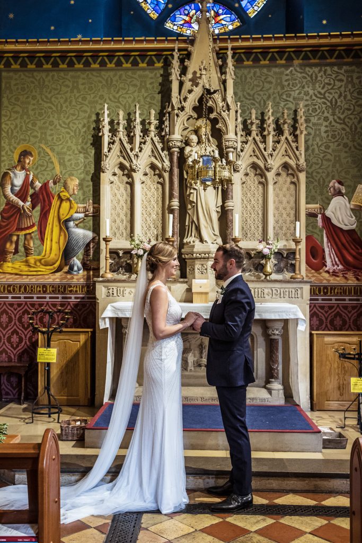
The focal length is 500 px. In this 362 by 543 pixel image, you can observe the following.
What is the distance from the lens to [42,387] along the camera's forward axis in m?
6.46

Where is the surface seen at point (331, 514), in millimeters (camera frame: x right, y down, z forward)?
(1106, 1782, 3703)

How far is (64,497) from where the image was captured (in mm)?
3762

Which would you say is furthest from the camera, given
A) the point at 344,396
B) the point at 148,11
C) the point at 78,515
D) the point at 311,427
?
the point at 148,11

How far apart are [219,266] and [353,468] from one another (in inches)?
68.6

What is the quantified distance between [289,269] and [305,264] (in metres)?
0.24

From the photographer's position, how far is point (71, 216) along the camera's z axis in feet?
23.2

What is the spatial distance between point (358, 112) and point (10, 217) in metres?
5.10

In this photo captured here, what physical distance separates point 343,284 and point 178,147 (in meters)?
2.93

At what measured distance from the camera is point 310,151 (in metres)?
7.07

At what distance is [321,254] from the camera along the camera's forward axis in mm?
6980

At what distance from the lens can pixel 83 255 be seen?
7078 mm

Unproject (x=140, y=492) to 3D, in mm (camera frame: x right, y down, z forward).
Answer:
(-306, 1658, 3775)

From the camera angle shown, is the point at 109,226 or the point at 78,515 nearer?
the point at 78,515

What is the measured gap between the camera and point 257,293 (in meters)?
6.43

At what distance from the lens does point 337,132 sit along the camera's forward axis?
7055mm

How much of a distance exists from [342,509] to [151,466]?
147 centimetres

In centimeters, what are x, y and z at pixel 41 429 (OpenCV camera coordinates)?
(-151, 171, 545)

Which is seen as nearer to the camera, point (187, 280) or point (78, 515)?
point (78, 515)

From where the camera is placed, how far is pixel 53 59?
7207 mm

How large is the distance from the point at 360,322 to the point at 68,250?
4.16 m

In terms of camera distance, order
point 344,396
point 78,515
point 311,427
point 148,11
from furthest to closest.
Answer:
1. point 148,11
2. point 344,396
3. point 311,427
4. point 78,515

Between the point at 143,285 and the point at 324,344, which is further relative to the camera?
the point at 324,344
